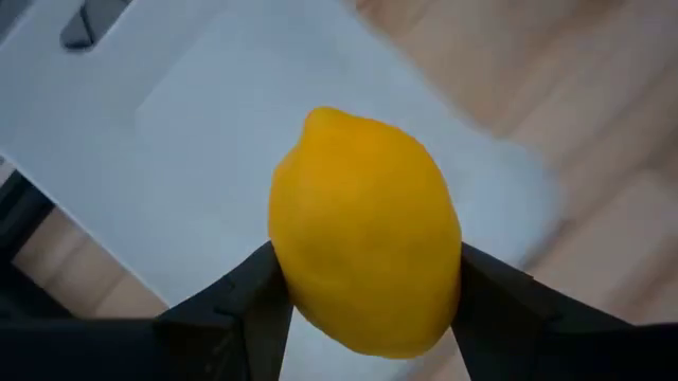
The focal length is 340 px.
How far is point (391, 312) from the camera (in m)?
0.081
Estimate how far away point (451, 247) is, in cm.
8.4
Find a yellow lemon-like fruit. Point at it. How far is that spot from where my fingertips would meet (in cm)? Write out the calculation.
Where the fingertips would meet: at (373, 254), depth ≈ 11.0 cm
Yellow lemon-like fruit: at (366, 236), depth ≈ 7.6 cm
Forward = object depth − fingertip depth = 7.6 − 11.0 = -3.4 cm
Right of the fingertips ≈ -0.5 cm
Down from the fingertips ≈ -1.0 cm
Distance = √(forward² + right² + down²) = √((-3.4)² + (-0.5)² + (-1.0)²) = 3.6 cm
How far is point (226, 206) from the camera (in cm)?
20.7
